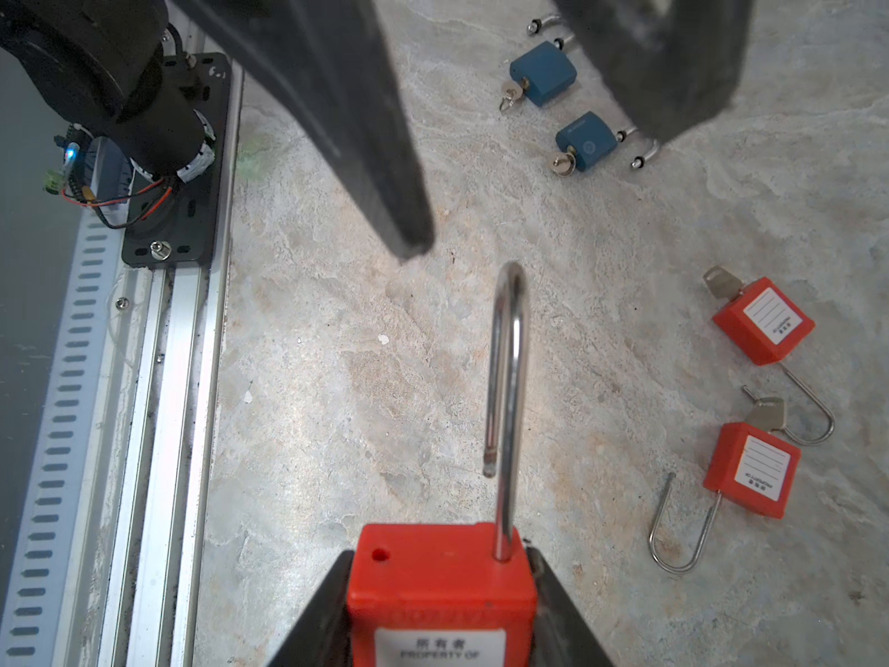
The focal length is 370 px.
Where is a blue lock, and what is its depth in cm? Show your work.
Location: (543, 70)
Edges: (521, 88), (565, 56)
Size in the image = sqrt((565 - 521)**2 + (88 - 56)**2) = 54 px
True size ~ 4.5 cm
Distance = focal length * true size / size in the image = 370 * 4.5 / 54 = 30.8 cm
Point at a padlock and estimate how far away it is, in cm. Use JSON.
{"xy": [443, 593], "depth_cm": 6.9}
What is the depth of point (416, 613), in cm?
6.9
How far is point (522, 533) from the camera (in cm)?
25.7
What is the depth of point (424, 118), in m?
0.338
